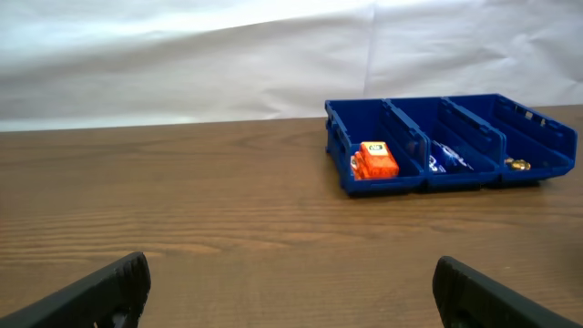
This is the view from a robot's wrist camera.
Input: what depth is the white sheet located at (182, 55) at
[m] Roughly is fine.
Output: Around 0.53 m
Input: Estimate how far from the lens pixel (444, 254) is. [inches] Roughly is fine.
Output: Around 12 in
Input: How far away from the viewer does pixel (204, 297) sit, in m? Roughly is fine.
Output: Around 0.27 m
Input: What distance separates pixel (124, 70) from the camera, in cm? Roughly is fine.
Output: Around 53 cm
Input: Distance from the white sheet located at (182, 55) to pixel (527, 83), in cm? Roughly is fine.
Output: Around 69 cm
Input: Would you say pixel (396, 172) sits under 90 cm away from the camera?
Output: Yep
